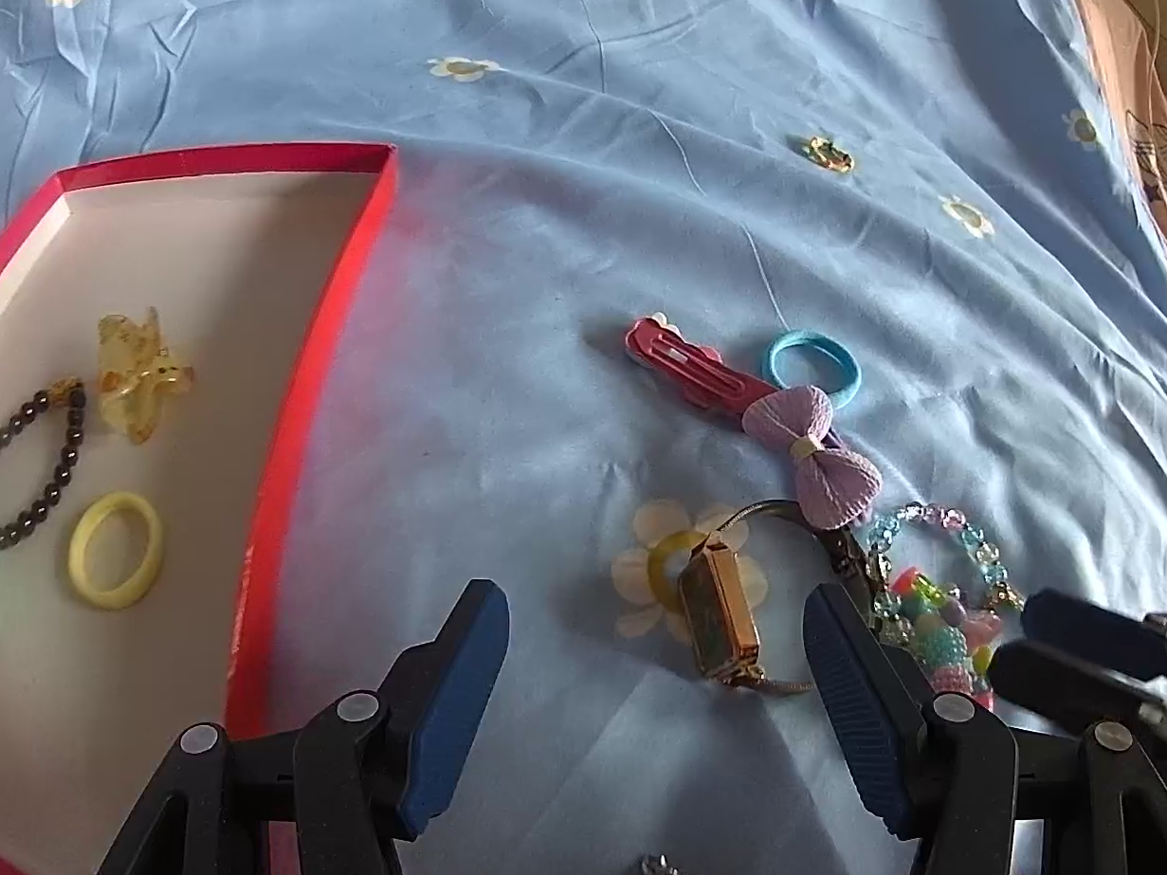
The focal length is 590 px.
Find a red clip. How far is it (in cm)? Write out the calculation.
Position in the image: (695, 370)
Endpoints: (629, 331), (749, 404)
Size in pixels = √((749 - 629)² + (404 - 331)²) = 140 px
True size ≈ 4.7 cm
Depth = focal length · true size / size in pixels = 590 · 4.7 / 140 = 19.8 cm
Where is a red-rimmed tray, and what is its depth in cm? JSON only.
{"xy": [221, 263], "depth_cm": 17.9}
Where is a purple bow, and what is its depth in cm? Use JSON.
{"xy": [837, 484], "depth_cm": 16.5}
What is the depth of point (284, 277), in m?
0.183
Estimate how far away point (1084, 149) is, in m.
0.407
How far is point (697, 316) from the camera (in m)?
0.215
